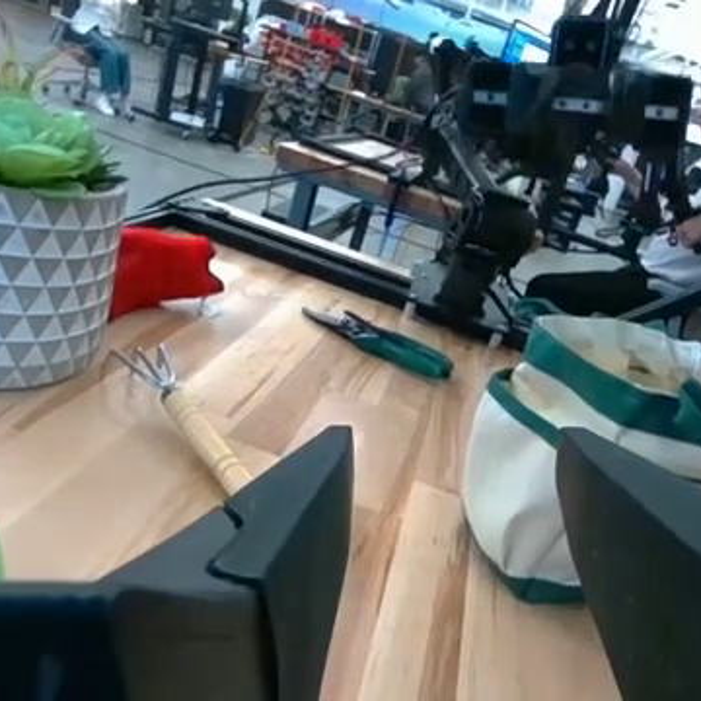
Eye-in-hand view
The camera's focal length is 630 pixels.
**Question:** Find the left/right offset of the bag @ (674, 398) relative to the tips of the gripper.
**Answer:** 12.4 centimetres right

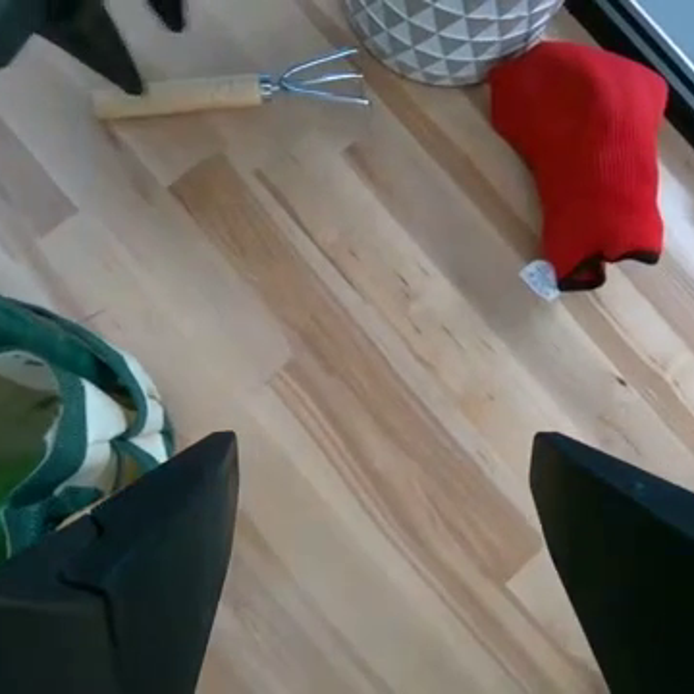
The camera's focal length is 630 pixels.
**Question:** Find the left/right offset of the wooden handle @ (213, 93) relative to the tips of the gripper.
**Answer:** 7.9 centimetres left

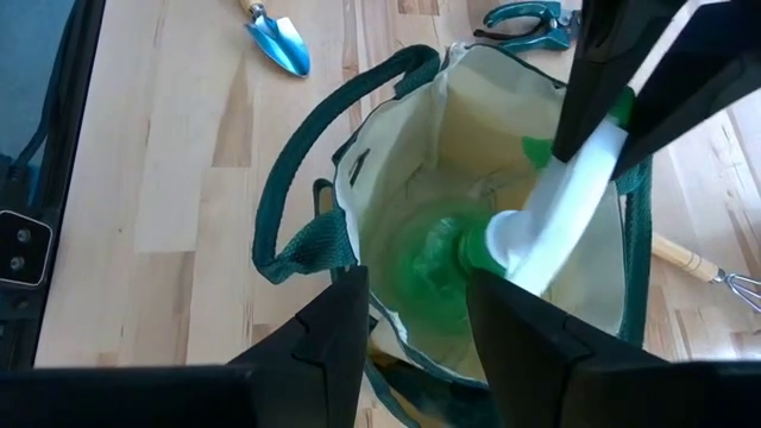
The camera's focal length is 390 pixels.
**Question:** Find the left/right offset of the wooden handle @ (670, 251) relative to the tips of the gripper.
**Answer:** 24.0 centimetres right

